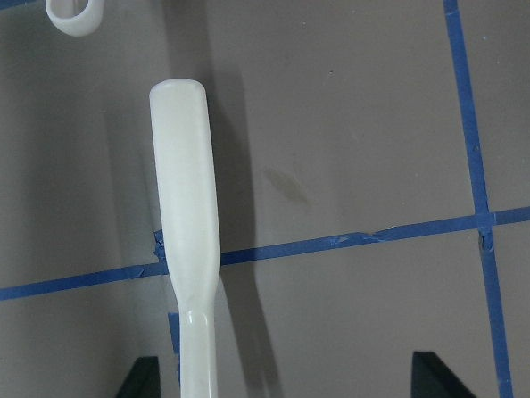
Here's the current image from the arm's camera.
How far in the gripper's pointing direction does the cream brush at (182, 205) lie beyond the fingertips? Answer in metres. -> 0.113 metres
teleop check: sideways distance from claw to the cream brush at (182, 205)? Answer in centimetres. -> 5.8 centimetres to the left
